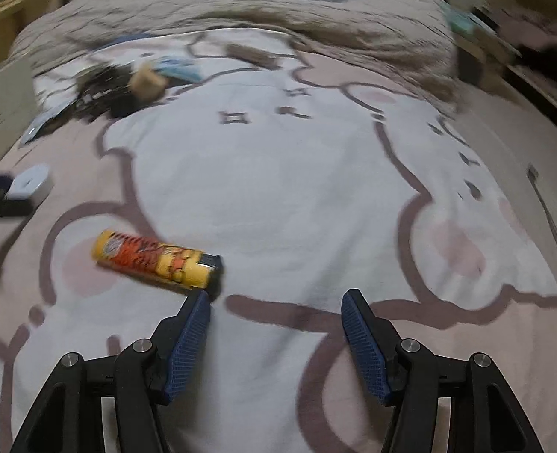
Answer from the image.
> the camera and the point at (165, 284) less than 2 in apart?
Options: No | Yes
No
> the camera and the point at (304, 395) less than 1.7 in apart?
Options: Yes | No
No
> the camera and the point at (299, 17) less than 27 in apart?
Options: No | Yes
Yes
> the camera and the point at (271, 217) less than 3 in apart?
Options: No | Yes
No
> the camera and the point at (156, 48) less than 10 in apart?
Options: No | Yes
No
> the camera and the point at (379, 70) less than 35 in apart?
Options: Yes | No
Yes
